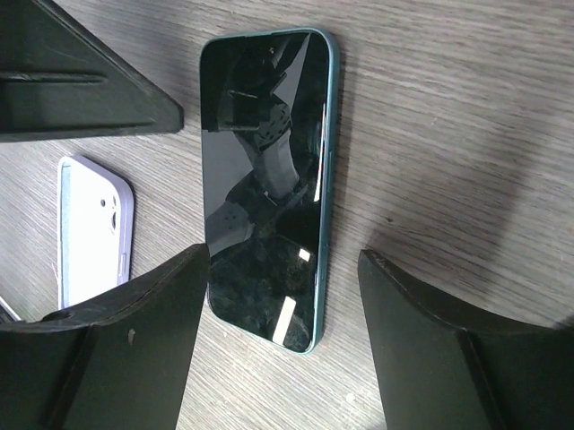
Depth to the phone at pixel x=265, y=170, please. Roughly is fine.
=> 16 centimetres
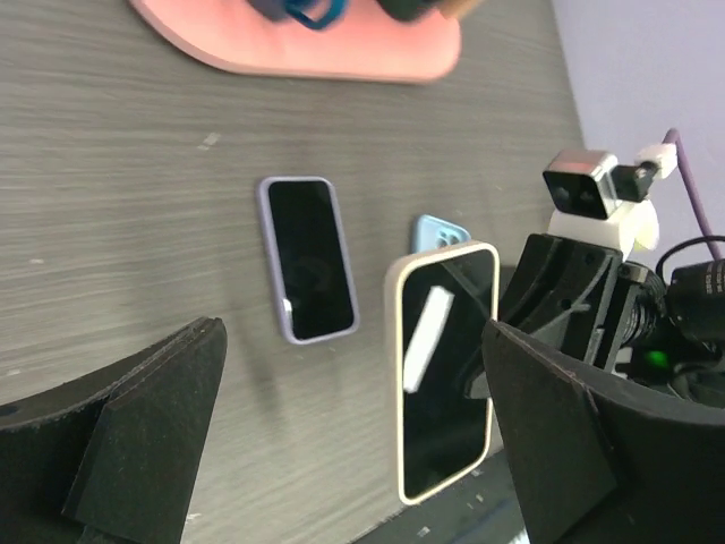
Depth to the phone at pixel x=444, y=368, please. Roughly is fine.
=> 25 centimetres
